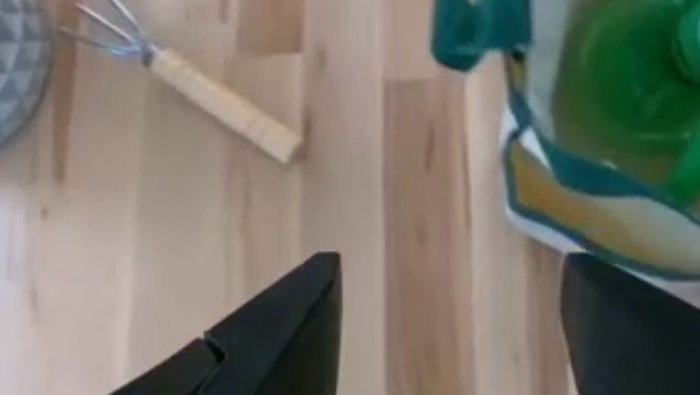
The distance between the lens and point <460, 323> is 34 centimeters.
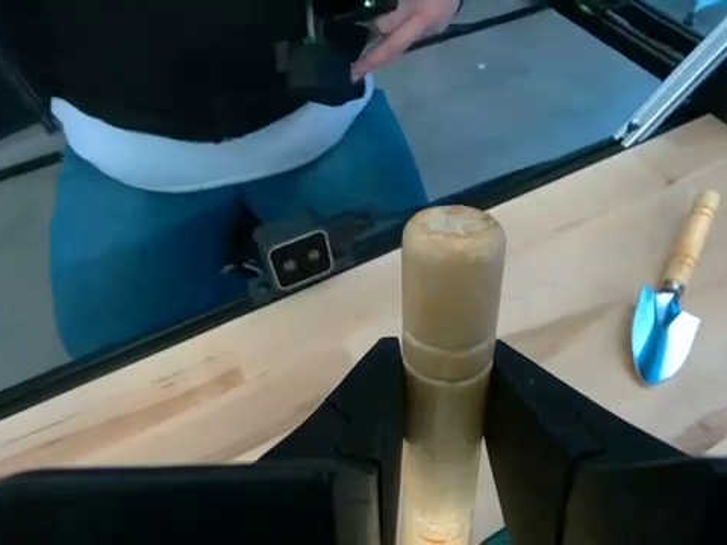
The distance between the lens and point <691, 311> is 34 centimeters.
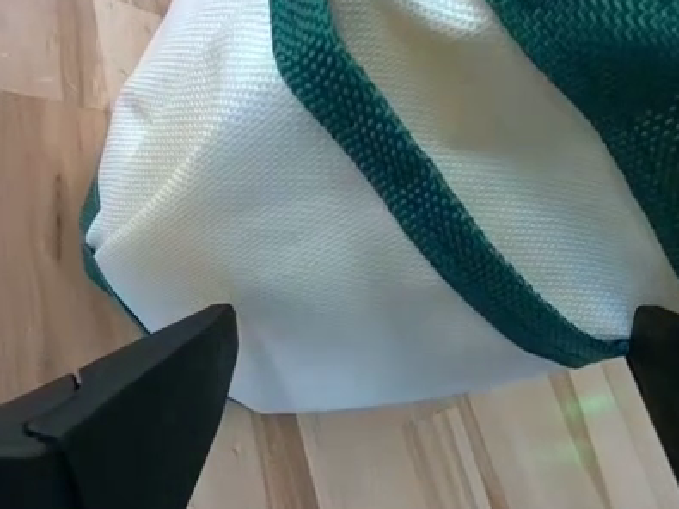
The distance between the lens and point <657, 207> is 8 centimeters.
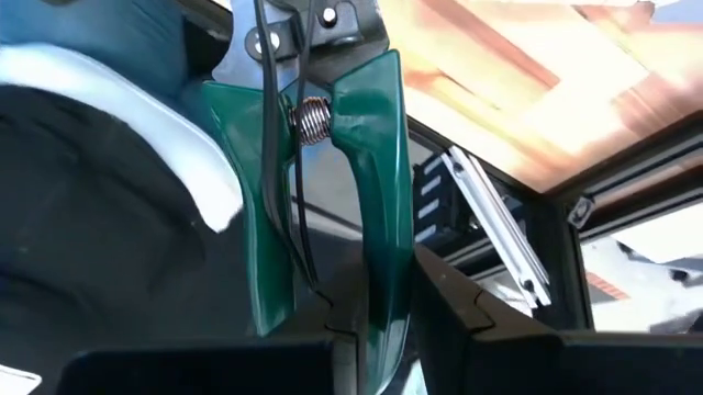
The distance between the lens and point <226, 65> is 10 centimeters.
